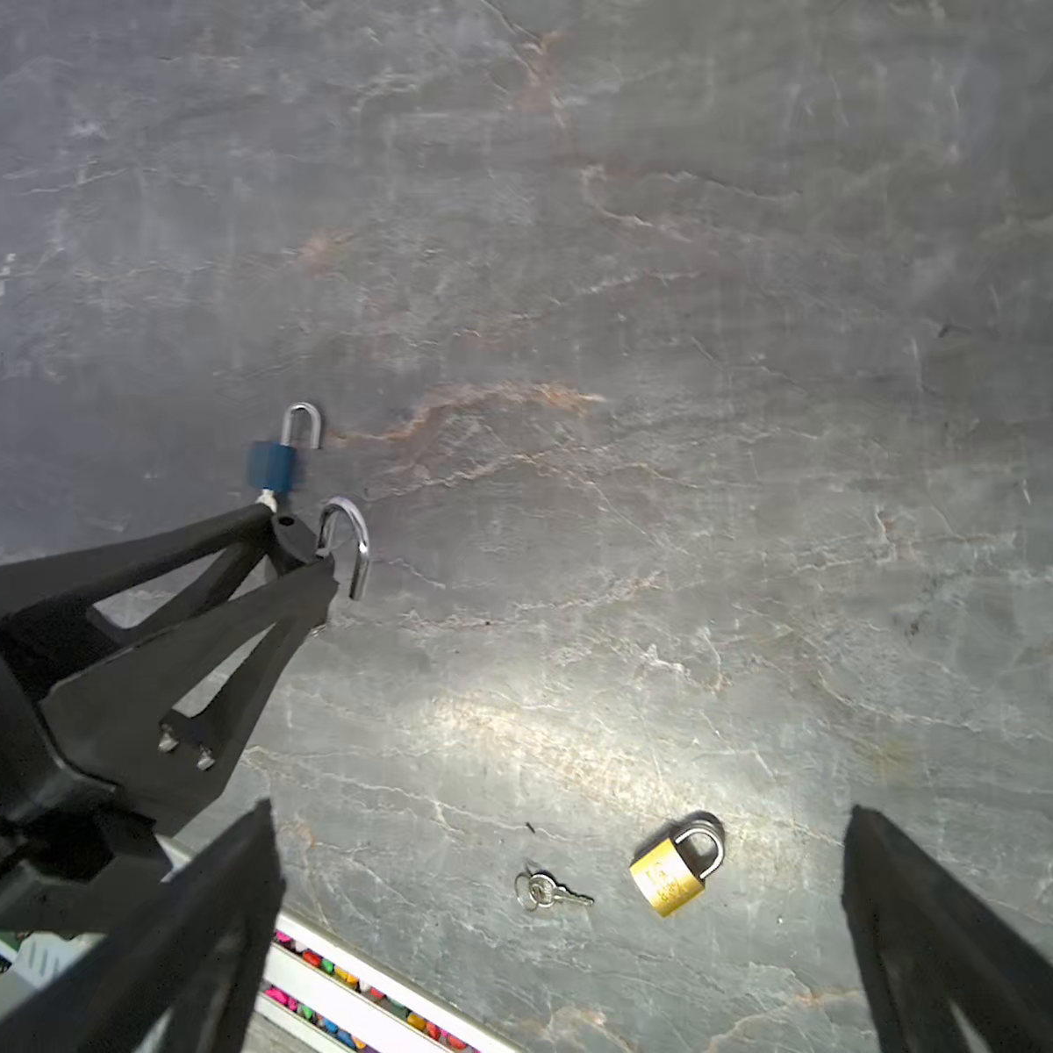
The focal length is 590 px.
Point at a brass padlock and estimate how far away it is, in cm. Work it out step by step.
Position in the image: (669, 886)
Edges: (644, 895), (721, 834)
Size in the image = √((721 - 644)² + (895 - 834)²) = 98 px
True size ≈ 4.3 cm
Depth = focal length × true size / size in the image = 590 × 4.3 / 98 = 25.9 cm
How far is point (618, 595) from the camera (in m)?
0.28
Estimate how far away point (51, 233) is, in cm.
39.6
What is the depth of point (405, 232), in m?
0.32
